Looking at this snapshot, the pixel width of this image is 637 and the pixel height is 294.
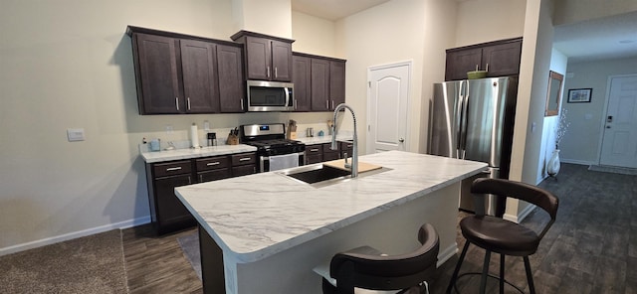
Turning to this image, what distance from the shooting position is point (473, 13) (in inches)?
154

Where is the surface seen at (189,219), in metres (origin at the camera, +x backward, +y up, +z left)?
(-3.17, -0.83, 1.49)

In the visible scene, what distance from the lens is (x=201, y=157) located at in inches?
124

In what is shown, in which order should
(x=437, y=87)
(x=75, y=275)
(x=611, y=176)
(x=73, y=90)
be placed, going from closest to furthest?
(x=75, y=275) → (x=73, y=90) → (x=437, y=87) → (x=611, y=176)

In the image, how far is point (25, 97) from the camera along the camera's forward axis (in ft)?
8.62

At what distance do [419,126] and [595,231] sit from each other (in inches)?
87.3

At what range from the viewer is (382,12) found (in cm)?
416

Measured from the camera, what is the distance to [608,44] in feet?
14.3

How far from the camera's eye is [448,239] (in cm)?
249

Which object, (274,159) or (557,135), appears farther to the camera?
(557,135)

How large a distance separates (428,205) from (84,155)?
3491 mm

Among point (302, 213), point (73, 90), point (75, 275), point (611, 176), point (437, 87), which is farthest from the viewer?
point (611, 176)

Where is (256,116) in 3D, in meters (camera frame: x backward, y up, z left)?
(-4.07, 0.45, 0.92)

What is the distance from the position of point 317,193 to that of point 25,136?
3.06 metres

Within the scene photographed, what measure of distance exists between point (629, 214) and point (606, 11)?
256cm

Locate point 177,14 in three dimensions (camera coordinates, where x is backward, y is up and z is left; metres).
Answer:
(-3.33, 1.61, 1.71)

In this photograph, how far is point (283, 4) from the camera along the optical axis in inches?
151

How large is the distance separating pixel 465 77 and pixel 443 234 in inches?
95.0

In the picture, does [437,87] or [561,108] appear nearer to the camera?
[437,87]

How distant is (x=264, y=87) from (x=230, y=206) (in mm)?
2646

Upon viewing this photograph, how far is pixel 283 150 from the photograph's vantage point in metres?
3.72

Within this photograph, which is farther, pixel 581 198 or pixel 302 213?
pixel 581 198

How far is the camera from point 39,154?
8.96ft
